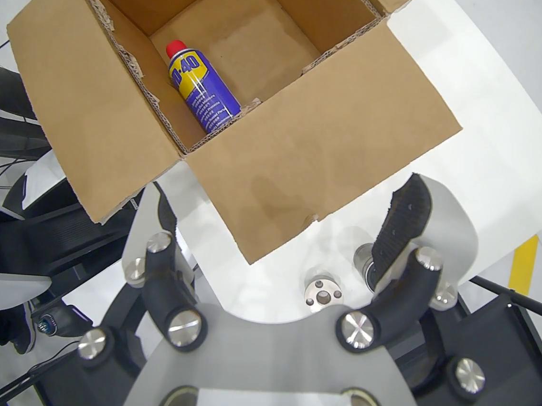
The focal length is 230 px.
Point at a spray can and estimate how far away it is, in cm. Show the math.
Pixel: (200, 92)
Endpoints: (181, 95), (215, 71)
Size in pixels = √((215 - 181)² + (95 - 71)²) = 42 px
Real size ≈ 6.1 cm
Distance = focal length × real size / size in pixels = 230 × 6.1 / 42 = 33.4 cm
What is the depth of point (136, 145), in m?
0.22
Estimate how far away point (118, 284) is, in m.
0.64
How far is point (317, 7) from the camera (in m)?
0.28
